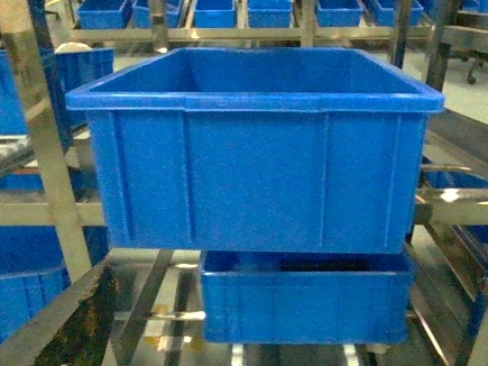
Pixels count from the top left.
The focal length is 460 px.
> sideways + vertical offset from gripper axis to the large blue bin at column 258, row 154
1.9cm to the left, then 13.3cm down
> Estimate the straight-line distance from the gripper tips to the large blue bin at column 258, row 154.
around 33.8cm
